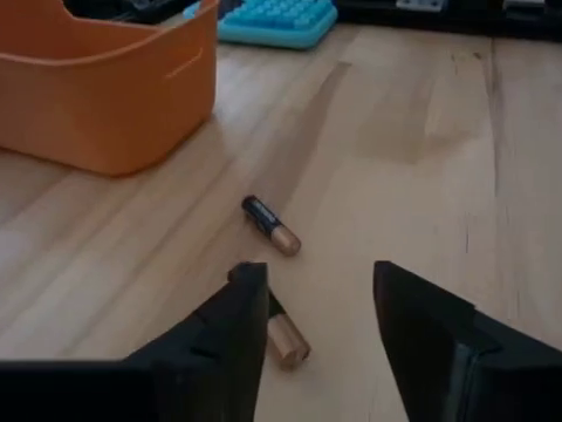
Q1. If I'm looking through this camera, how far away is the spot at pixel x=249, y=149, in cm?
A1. Approximately 26.0 cm.

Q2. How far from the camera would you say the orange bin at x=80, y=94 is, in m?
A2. Approximately 0.189 m.

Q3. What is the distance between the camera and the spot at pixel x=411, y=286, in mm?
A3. Approximately 86 mm.

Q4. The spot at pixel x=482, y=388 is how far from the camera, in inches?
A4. Approximately 2.2 in.

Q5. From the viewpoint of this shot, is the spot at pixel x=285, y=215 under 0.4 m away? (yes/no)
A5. Yes.

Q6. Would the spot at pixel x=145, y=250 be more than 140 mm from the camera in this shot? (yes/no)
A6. Yes.

